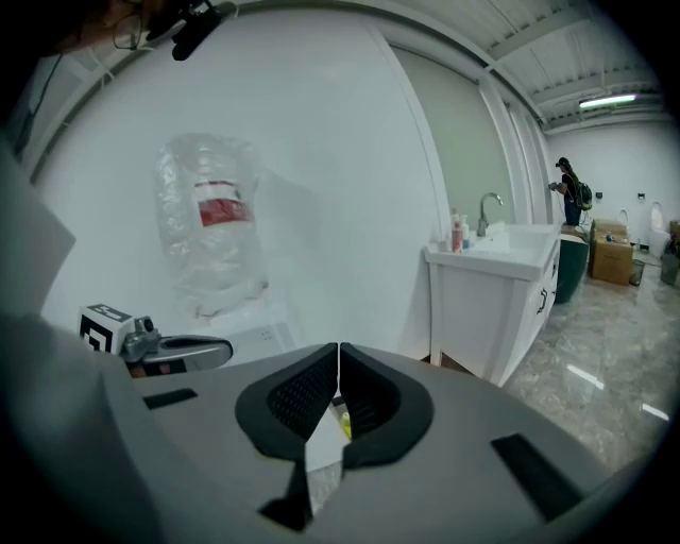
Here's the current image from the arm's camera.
Question: Is the bottle at <211, 230> or pixel <268, 315> the nearer one? (Use 'NOT_FOUND' if it's out of view.)
Answer: bottle at <211, 230>

Question: Range to pixel <323, 339>? Report lengths in centimeters.
Answer: 70.3

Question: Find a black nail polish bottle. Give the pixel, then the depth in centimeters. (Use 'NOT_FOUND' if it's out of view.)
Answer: NOT_FOUND

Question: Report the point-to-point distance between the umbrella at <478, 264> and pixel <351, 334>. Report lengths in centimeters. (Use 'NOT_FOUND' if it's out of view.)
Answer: NOT_FOUND

